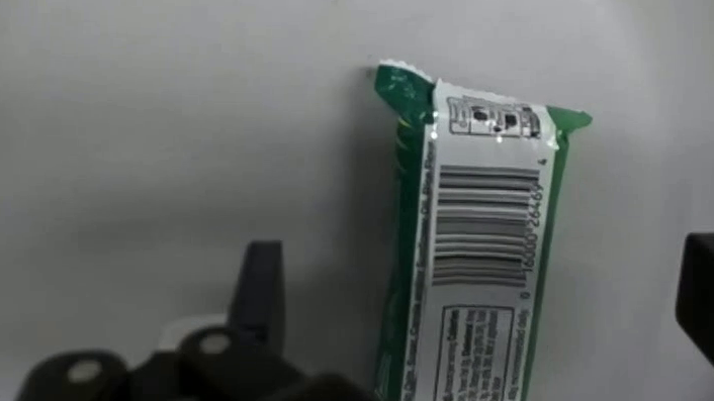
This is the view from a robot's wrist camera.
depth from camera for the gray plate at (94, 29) Its depth is about 0.20 metres.
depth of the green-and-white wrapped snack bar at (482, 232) Looks like 0.19 metres.
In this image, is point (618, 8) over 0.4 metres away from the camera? No
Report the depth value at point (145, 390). 0.11 metres, roughly.
